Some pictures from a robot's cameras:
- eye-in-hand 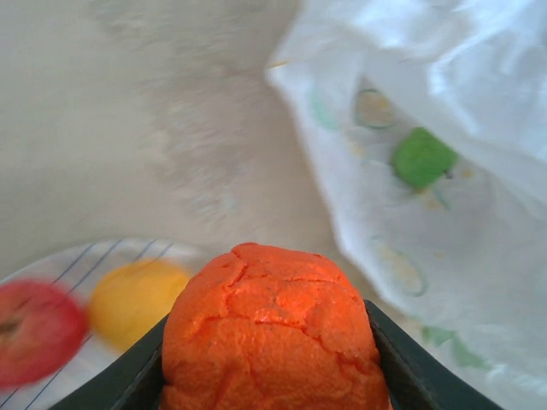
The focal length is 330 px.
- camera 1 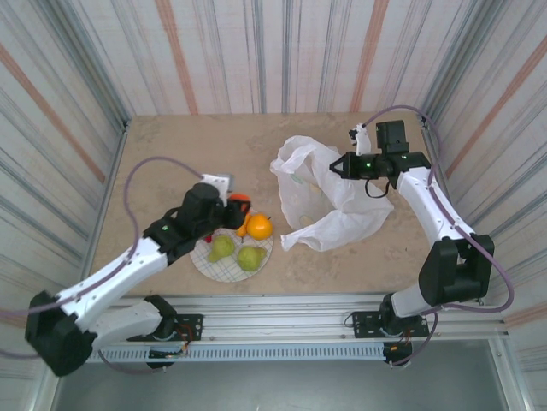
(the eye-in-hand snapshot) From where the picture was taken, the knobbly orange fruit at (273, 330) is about 6.8 cm away.
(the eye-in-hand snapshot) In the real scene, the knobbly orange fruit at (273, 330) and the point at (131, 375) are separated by 2.8 cm, point to point.
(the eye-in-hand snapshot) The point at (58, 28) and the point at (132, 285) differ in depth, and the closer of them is the point at (132, 285).
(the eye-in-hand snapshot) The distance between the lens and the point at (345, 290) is 8.1 cm.
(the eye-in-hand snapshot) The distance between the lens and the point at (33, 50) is 31.8 cm.
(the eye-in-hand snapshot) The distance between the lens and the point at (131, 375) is 6.2 cm.
